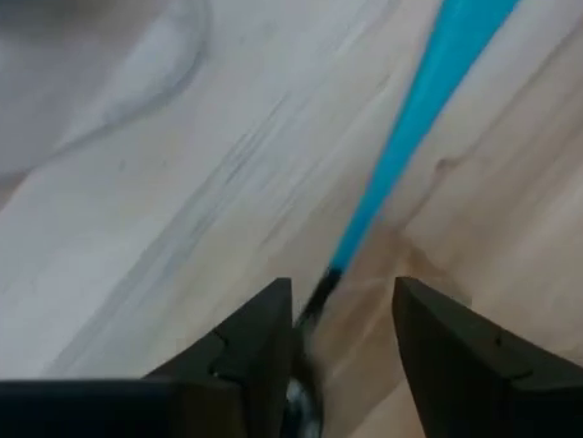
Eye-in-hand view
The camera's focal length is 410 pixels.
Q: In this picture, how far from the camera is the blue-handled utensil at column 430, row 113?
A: It's roughly 12.4 centimetres from the lens.
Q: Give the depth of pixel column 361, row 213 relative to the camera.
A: Roughly 12.7 centimetres from the viewpoint.
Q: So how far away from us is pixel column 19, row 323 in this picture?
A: The depth is 13.5 centimetres.
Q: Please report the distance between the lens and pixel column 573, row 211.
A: Maybe 12.3 centimetres.
